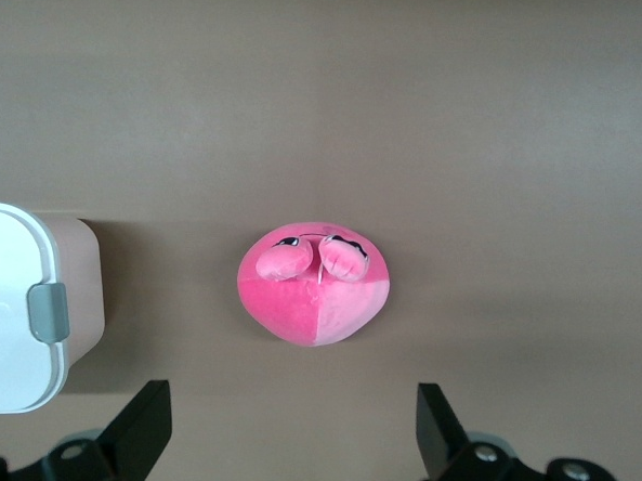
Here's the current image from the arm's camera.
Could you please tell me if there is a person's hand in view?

No, there isn't.

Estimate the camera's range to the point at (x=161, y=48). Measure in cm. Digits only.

56.4

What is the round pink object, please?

A plush toy with a face

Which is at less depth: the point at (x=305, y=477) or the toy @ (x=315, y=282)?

toy @ (x=315, y=282)

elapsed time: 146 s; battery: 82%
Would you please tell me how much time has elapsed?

146 s

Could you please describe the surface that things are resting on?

They are resting on a plain, smooth, grey-beige surface.

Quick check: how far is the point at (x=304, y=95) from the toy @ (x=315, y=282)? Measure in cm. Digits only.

26.7

